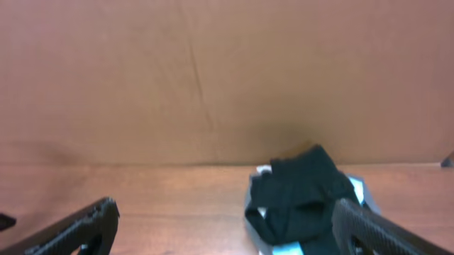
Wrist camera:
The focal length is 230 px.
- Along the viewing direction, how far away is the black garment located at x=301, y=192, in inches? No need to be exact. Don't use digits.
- Seventeen inches.
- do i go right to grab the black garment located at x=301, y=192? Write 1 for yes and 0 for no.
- 1
